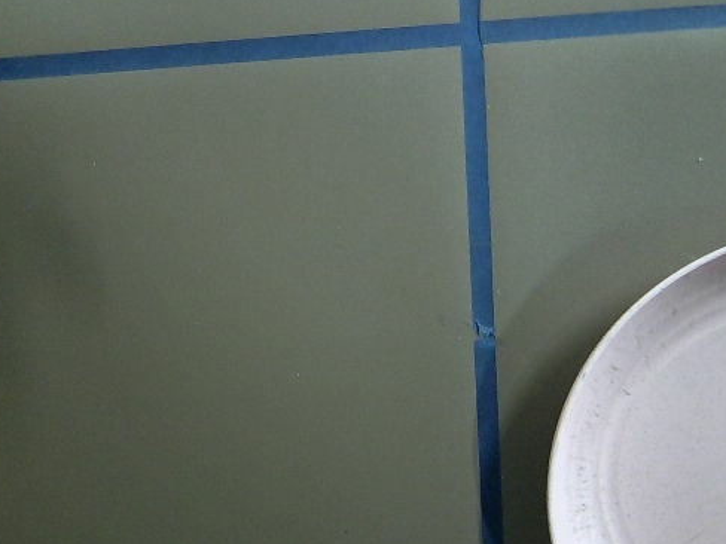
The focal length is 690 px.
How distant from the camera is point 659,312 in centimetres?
30.8

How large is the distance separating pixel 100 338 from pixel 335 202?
0.420 ft

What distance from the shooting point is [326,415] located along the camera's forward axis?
0.325 metres

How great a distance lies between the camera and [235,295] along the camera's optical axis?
321 millimetres

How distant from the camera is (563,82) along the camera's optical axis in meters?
0.317

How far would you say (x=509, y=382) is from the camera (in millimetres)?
327

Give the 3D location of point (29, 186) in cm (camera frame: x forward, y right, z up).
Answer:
(31.7, -15.5, 4.0)

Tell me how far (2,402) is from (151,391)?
0.238 ft

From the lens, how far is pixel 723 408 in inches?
12.68

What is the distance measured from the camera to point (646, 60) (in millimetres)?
317

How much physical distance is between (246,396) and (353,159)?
12.1 centimetres

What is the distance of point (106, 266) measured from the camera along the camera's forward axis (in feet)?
1.049

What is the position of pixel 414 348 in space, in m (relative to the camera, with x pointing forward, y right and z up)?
(0.324, 0.024, -0.036)

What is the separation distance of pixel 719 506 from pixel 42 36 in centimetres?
37.8

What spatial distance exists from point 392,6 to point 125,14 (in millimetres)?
120

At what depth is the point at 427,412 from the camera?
32.6 cm

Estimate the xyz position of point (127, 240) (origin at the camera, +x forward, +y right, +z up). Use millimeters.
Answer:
(319, -110, 15)

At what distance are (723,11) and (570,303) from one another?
0.474 feet
